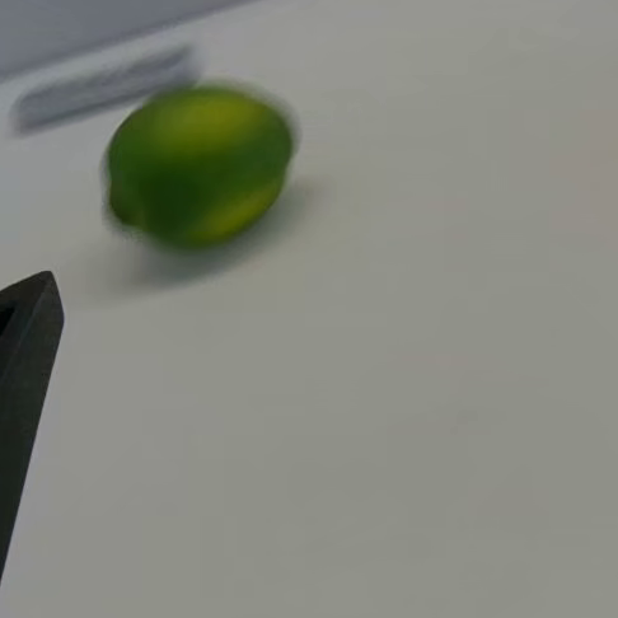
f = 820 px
Prompt: How wide do my fingers need to spread to hold the lime at (200, 149)? Roughly is fine. Write numbers in words.
Response: seven centimetres

